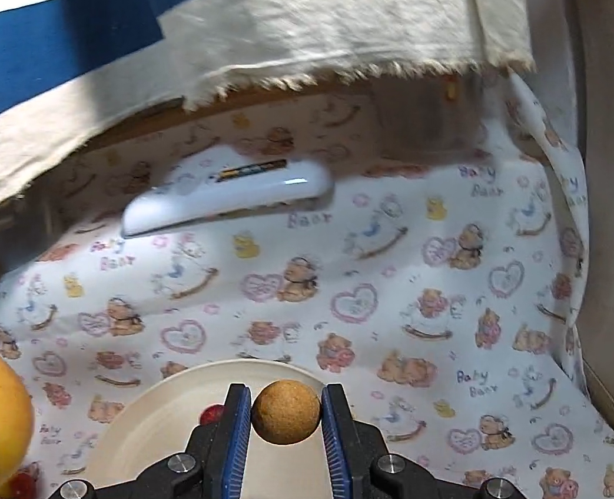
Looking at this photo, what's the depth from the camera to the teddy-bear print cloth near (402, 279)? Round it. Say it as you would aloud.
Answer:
ten inches
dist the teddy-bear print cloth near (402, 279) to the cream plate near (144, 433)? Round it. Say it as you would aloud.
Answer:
nine inches
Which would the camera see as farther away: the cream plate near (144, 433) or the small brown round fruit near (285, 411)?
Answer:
the cream plate
